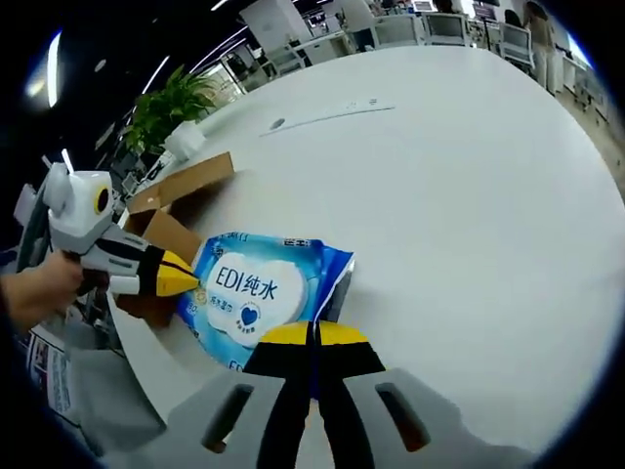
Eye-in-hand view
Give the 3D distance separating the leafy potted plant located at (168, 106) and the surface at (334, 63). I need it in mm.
That's roughly 627 mm.
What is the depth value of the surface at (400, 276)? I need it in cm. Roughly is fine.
Roughly 15 cm from the viewpoint.
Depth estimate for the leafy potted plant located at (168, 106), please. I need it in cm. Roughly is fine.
Depth: 46 cm.
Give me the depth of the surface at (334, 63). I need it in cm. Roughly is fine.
It's roughly 60 cm from the lens.
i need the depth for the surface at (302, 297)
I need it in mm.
Roughly 127 mm.
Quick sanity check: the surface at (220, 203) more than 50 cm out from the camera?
No.
